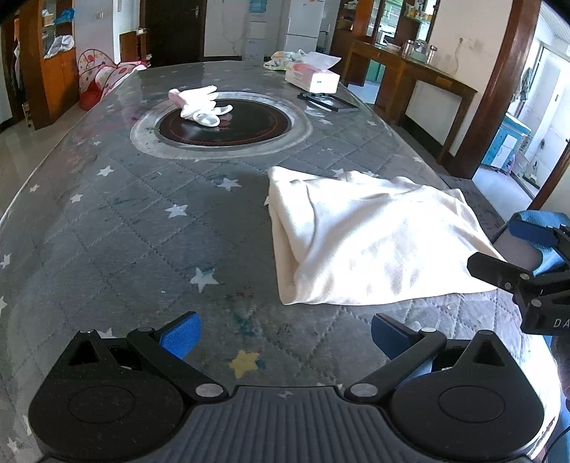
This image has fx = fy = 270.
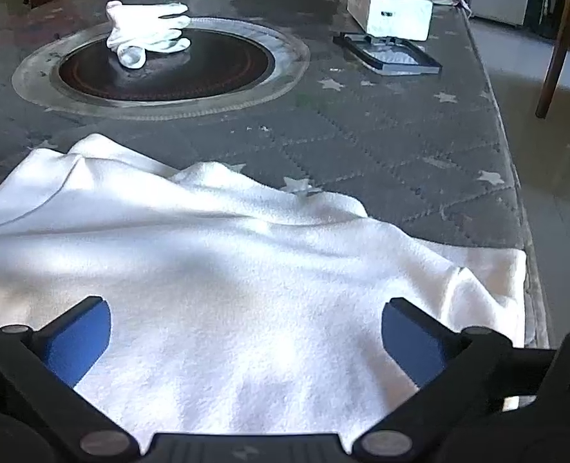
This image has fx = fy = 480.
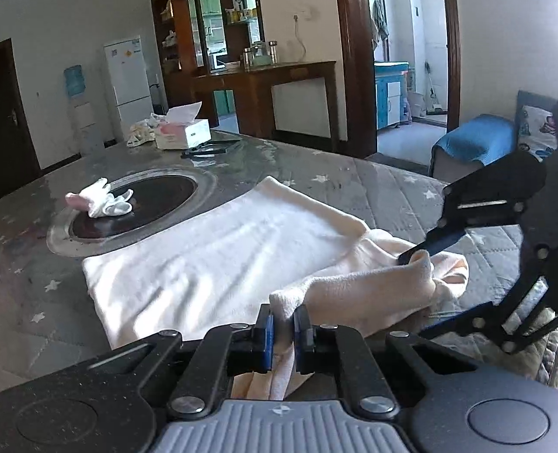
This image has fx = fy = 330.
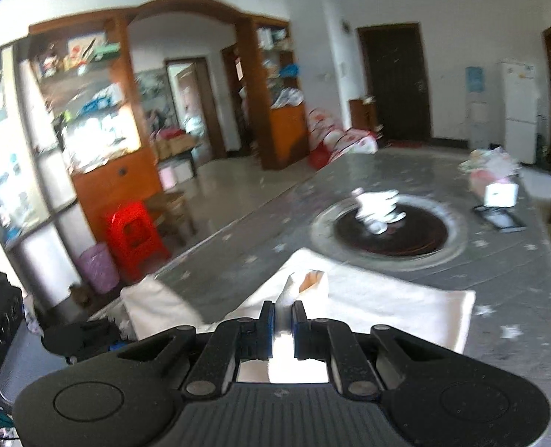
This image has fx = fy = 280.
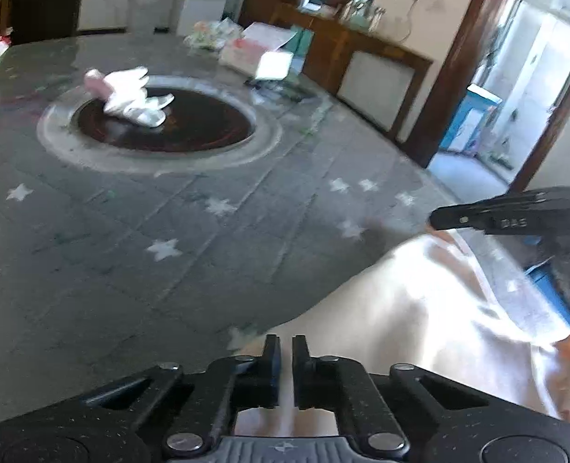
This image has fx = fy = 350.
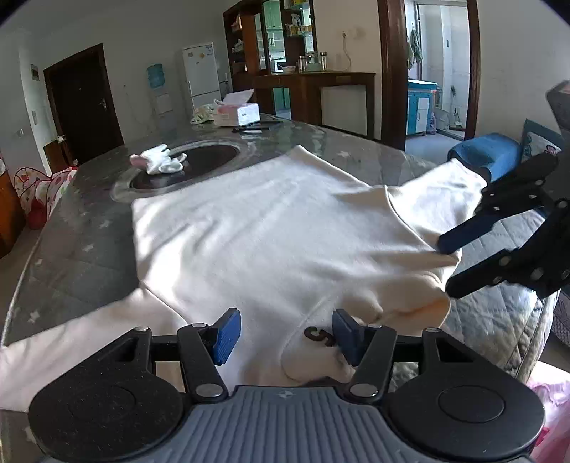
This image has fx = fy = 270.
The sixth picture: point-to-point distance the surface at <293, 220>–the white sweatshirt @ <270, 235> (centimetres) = 3
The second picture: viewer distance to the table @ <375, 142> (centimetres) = 36
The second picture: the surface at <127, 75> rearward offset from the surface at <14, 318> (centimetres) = 26
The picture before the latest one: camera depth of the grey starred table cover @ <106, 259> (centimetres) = 21
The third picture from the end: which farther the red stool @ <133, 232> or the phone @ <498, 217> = red stool
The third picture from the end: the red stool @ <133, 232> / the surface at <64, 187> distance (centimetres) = 62
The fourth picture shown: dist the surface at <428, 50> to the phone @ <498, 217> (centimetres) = 415
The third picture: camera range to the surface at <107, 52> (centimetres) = 309
